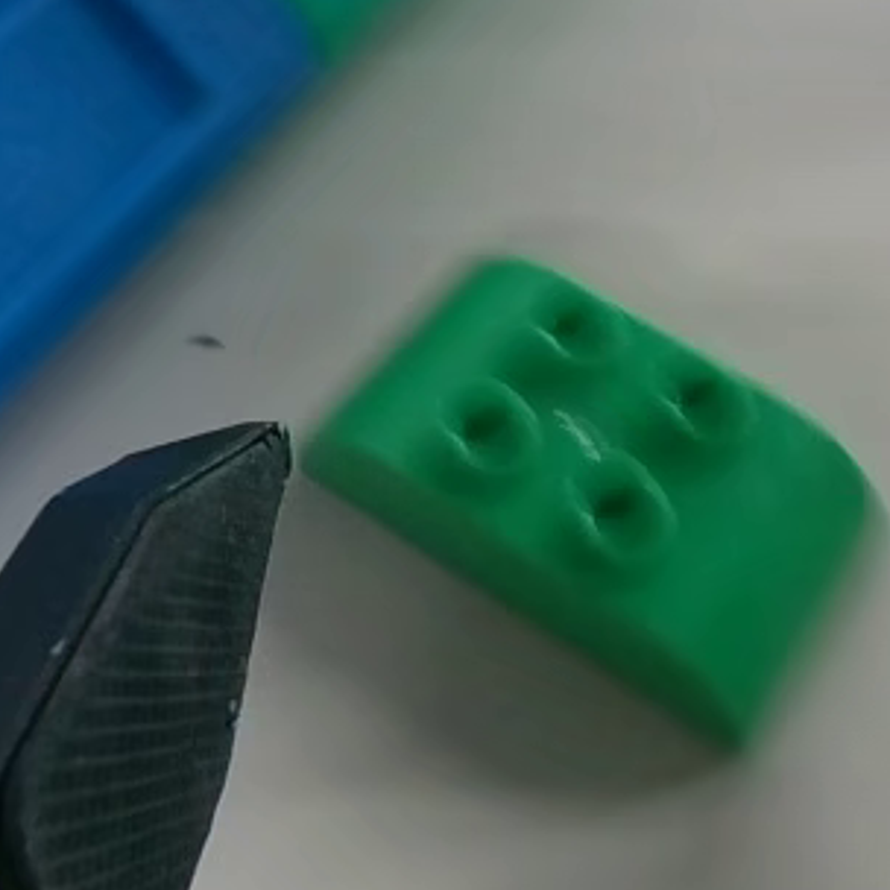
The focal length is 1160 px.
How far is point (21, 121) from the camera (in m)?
0.129
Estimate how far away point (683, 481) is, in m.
0.129
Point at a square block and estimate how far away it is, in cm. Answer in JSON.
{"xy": [578, 461], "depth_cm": 12.8}
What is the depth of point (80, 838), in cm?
6.2
